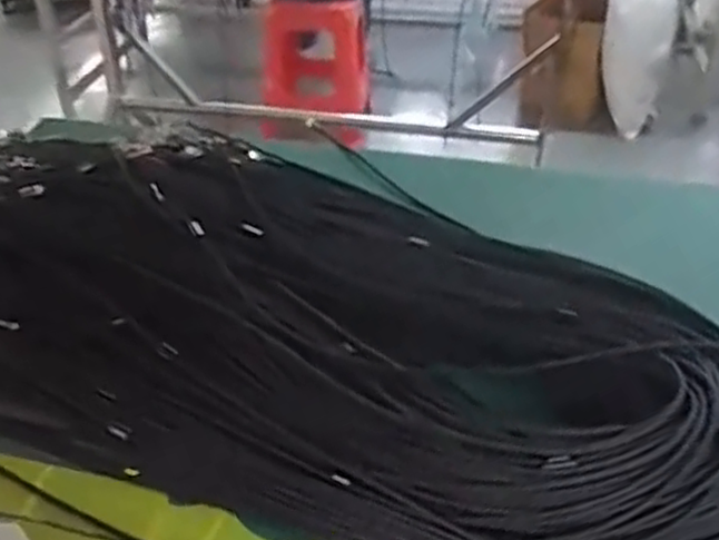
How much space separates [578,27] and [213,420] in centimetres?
212.5

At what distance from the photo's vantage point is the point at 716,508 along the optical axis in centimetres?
45.7

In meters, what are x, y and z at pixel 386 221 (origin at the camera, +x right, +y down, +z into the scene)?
(0.023, -0.042, 0.733)

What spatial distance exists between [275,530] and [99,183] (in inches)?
15.73

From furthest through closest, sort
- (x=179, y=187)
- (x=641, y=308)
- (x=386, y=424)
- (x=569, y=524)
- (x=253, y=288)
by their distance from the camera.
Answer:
(x=179, y=187) > (x=253, y=288) > (x=641, y=308) > (x=386, y=424) > (x=569, y=524)

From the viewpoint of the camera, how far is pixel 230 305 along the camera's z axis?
60.5 cm

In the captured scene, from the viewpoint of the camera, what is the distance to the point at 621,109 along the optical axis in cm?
263.5

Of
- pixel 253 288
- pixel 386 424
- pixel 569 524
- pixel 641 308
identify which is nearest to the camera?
pixel 569 524

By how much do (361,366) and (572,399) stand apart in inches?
5.55

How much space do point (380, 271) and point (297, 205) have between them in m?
0.135

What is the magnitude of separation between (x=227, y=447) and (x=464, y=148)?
169.8cm

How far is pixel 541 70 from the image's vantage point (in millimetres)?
2484

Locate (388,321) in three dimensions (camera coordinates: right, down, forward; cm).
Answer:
(2.1, 3.8, 59.2)

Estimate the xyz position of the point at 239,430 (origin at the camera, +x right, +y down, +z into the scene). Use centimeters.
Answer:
(-8.1, 10.8, 53.0)

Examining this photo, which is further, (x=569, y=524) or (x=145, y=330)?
(x=145, y=330)

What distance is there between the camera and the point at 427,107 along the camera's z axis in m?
2.782

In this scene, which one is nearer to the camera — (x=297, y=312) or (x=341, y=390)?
(x=341, y=390)

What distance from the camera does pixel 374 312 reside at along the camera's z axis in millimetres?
604

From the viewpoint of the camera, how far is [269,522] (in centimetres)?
48.1

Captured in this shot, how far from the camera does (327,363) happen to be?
1.810ft

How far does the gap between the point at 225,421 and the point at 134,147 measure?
0.439 m

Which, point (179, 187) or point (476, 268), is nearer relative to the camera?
point (476, 268)

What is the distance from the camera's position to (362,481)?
486mm
